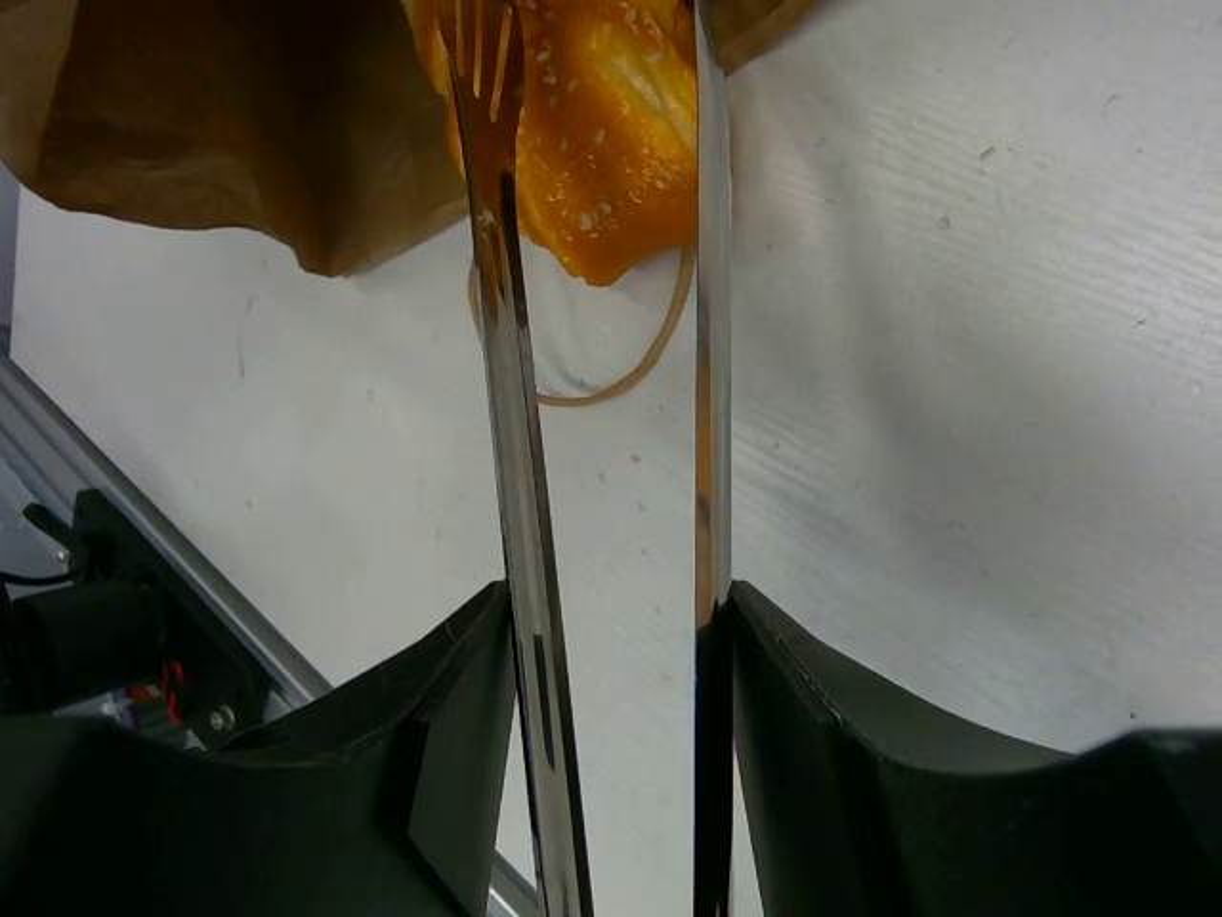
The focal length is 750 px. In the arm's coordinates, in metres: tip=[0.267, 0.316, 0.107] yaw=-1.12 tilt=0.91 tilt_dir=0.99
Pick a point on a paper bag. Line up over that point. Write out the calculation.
Paper bag: pixel (281, 119)
Going straight down, the gripper lands at: (794, 494)
Offset right in the picture ≈ -0.197 m
Offset up in the picture ≈ 0.133 m
Picture right, in the arm's axes = (cos(yaw), sin(yaw)) = (cos(-1.12), sin(-1.12)) = (0.436, -0.900)
Picture up, in the arm's axes = (-sin(yaw), cos(yaw)) = (0.900, 0.436)
Move = offset right × picture right + offset up × picture up = -0.197 × (0.436, -0.900) + 0.133 × (0.900, 0.436) = (0.034, 0.235) m
Goal = tip + move = (0.267, 0.316) + (0.034, 0.235) = (0.301, 0.551) m
Length of the move = √(0.034² + 0.235²) = 0.237 m
Lined up already (within 0.02 m)? 0.237 ≥ 0.02, so no
